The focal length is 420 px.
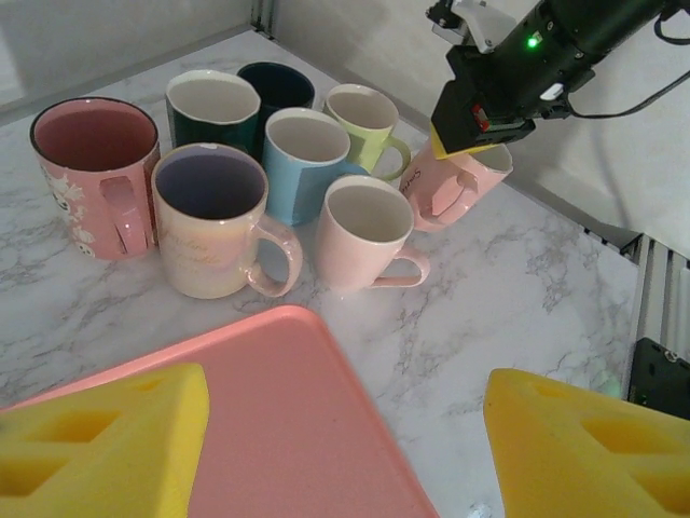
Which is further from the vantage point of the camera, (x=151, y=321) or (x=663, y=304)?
(x=663, y=304)

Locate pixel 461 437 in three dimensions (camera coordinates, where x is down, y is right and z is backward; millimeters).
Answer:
(161, 106, -374)

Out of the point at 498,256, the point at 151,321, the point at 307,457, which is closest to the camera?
the point at 307,457

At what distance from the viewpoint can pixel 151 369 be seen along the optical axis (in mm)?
339

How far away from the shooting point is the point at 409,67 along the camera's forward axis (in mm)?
680

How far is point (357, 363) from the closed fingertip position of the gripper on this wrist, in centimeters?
30.5

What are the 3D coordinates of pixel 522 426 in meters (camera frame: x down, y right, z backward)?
(0.031, 0.033, -0.078)

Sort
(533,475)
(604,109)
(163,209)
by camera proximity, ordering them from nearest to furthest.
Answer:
(533,475), (163,209), (604,109)

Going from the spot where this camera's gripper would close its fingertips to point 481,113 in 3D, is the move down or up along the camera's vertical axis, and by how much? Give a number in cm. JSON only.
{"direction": "up", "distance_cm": 13.2}

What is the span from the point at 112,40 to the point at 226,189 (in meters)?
0.35

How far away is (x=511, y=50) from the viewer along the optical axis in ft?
0.94

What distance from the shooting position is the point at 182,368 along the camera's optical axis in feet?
0.28

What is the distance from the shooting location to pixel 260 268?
39.3 centimetres

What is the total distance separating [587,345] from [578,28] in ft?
1.16

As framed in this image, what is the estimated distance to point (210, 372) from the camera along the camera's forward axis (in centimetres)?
35.0

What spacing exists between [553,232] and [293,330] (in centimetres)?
40.2

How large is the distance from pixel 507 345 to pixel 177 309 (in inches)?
13.15

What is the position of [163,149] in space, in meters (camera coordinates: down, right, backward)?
(-0.125, -0.210, -0.488)

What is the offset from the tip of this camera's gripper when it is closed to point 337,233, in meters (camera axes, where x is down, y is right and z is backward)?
(-0.049, -0.006, -0.260)

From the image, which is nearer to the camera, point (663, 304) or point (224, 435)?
point (224, 435)

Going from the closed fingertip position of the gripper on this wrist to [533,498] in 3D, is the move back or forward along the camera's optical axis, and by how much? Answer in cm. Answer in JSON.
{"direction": "back", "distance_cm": 2.2}

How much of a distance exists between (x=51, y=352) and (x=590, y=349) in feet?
1.74

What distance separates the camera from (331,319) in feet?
1.35

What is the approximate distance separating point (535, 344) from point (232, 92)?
0.41 metres

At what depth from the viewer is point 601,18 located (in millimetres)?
244

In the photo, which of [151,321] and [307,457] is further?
[151,321]

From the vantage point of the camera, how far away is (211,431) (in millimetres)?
324
